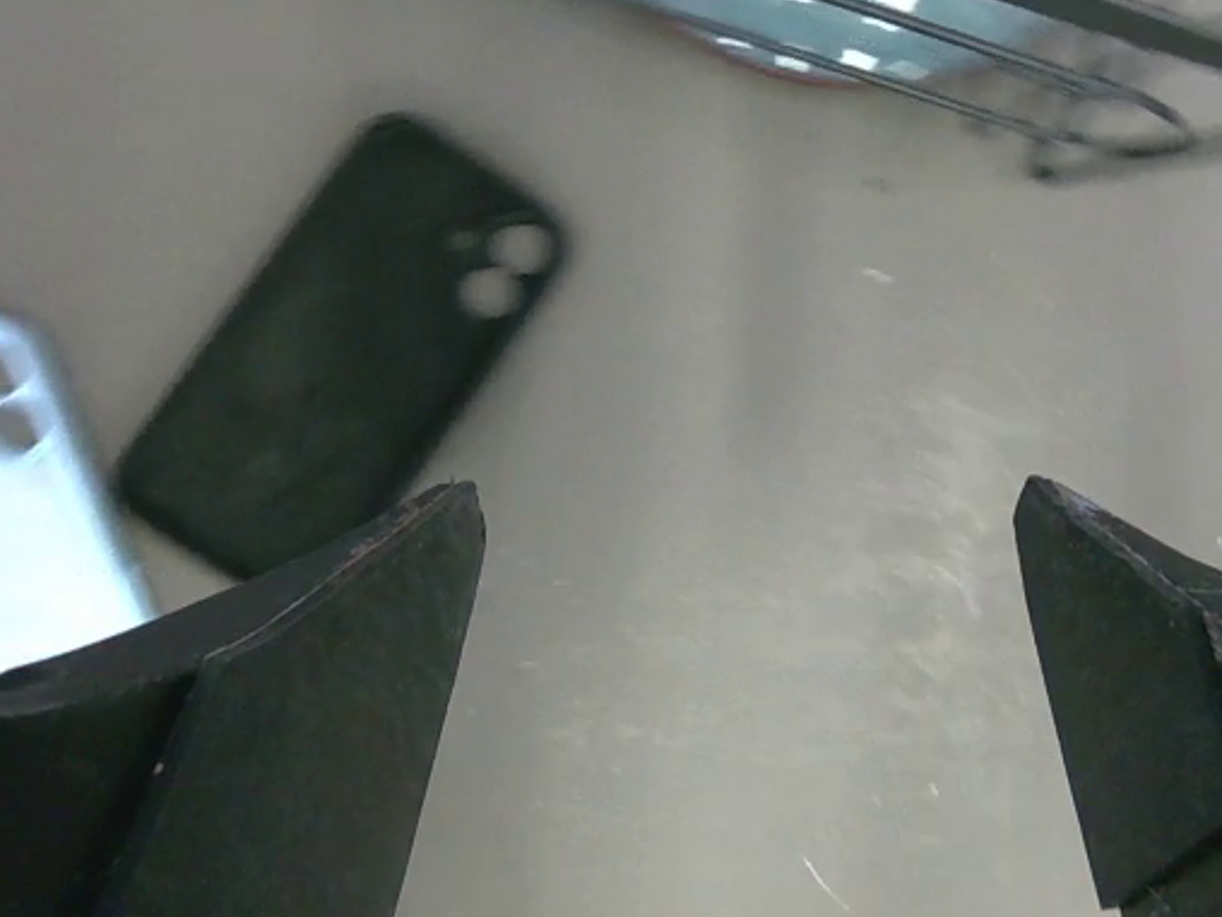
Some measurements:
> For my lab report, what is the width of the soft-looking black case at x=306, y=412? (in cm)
7.4
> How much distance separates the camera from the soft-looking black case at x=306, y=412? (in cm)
29.6
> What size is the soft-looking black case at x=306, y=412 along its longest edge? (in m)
0.152
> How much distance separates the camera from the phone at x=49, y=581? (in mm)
281
